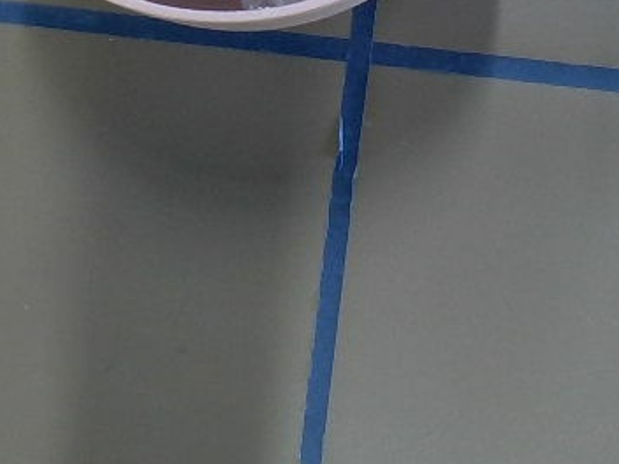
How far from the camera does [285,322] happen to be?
1.184 ft

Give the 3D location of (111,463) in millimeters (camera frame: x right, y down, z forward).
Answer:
(-88, 103, 368)

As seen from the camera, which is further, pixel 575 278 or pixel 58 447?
pixel 58 447

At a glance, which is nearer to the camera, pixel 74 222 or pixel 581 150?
pixel 581 150

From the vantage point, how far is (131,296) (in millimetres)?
368

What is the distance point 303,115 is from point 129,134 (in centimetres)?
7.7

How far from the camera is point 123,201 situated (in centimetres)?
36.9

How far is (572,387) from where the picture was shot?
0.347m

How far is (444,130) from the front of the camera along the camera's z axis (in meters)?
0.354

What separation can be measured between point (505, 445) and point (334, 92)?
17.3 cm

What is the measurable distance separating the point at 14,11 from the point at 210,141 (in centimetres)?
10.3

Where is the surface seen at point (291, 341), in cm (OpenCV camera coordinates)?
(-0.8, 4.9, 36.1)

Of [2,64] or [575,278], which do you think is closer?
[575,278]

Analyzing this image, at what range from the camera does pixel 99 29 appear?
0.371 m

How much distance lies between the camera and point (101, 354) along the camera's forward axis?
0.369 metres

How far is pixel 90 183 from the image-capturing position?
14.60 inches

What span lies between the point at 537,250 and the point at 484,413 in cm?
7.6

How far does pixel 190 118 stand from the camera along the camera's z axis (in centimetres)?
36.6

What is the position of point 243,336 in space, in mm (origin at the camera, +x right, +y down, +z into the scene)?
(-29, 47, 363)

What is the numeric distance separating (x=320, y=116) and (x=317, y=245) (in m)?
0.056

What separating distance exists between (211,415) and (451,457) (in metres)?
0.108
